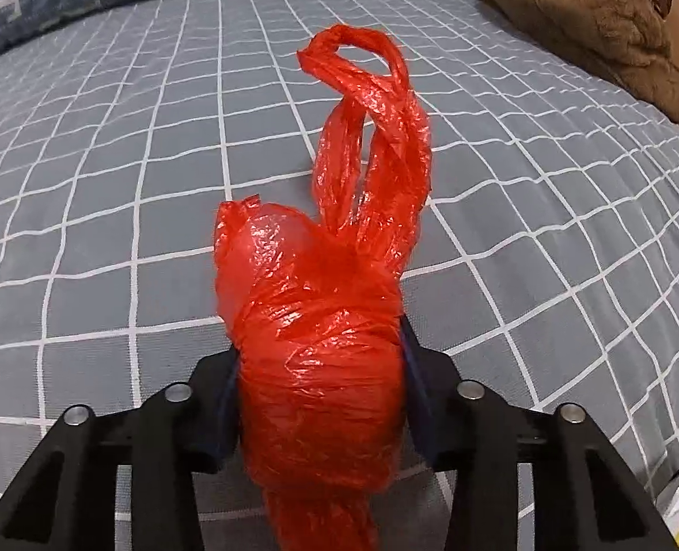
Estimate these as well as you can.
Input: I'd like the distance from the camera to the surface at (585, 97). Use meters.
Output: ~0.293 m
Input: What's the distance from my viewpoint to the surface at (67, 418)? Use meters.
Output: ~0.060 m
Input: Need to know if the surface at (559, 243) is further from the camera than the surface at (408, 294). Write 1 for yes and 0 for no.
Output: 1
